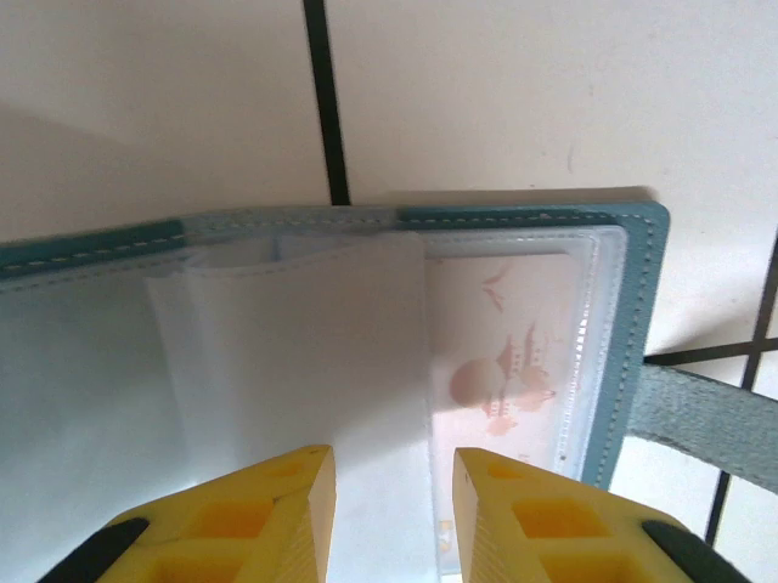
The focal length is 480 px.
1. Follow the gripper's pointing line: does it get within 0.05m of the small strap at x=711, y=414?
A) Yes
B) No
B
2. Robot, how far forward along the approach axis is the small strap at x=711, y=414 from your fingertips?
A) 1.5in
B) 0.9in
B
